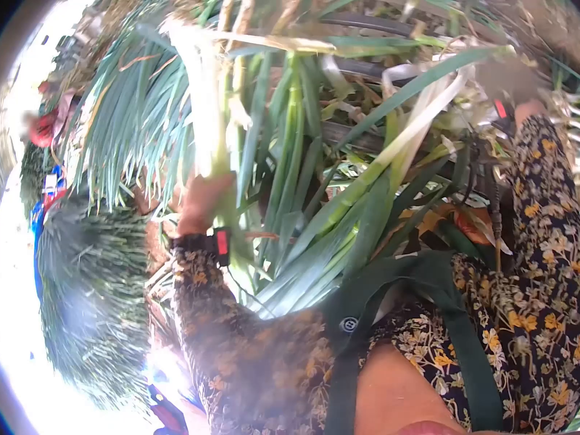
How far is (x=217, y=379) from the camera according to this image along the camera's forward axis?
206mm

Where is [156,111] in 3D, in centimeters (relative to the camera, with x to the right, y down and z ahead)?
(-43.1, -33.3, 55.6)

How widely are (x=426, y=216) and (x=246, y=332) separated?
47.9cm

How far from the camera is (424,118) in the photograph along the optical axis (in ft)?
1.033

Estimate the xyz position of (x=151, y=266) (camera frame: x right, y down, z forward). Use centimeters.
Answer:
(-87.2, 29.2, 117.2)

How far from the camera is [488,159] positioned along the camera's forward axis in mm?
287

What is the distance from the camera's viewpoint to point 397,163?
361mm

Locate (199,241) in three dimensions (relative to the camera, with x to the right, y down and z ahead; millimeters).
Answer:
(-157, 40, 361)

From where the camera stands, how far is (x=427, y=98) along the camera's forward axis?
33.8cm

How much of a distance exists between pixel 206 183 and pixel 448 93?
18.49 inches

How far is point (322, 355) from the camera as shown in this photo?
208 mm

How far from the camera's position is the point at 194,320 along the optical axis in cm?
29.9

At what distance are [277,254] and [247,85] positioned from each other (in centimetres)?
38.1

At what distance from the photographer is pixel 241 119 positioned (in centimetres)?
43.8

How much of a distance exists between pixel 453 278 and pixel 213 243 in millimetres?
376

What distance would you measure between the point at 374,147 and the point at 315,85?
198 mm

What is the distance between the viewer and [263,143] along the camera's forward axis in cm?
51.9

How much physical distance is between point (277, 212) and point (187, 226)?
193 millimetres
